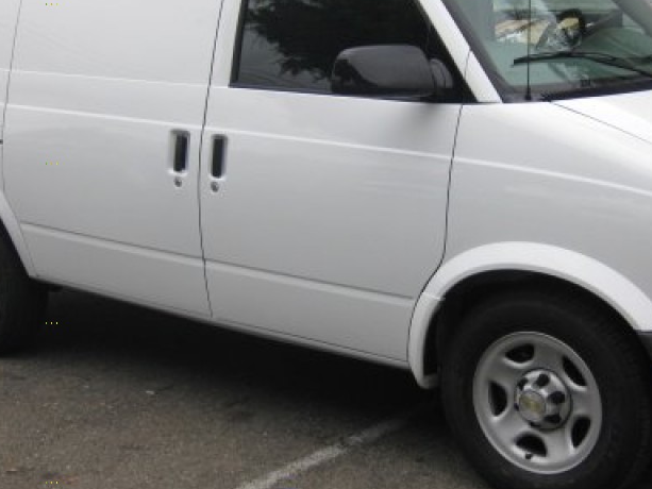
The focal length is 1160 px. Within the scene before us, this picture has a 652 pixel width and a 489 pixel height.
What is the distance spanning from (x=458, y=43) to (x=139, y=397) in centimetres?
223

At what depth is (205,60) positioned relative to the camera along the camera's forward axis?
4567 mm

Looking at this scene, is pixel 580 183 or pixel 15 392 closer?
pixel 580 183

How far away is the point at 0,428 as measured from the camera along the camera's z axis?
4.82 meters

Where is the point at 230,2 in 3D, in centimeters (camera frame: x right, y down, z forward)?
(-37, -95, 453)

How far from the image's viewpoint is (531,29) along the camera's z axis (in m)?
4.11

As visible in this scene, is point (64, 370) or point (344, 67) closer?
point (344, 67)

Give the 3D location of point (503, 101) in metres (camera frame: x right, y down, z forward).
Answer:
(0.59, -0.48, 3.84)

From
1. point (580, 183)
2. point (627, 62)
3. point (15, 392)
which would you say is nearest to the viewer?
point (580, 183)

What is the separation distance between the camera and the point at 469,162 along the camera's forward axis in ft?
12.6

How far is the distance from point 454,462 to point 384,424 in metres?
0.49

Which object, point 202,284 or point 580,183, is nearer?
point 580,183

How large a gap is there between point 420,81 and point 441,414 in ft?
5.27

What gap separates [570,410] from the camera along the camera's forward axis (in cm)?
381

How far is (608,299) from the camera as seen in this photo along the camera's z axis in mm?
3556

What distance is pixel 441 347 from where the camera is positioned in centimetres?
409

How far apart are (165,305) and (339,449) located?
985mm

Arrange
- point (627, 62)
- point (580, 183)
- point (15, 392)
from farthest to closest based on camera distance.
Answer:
point (15, 392) > point (627, 62) > point (580, 183)

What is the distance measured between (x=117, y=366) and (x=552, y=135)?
9.04 feet

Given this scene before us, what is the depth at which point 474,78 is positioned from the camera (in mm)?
3890

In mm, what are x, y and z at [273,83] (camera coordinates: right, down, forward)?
(-198, -613, 4406)

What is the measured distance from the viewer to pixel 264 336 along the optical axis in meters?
4.60

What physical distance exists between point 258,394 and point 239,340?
885 millimetres
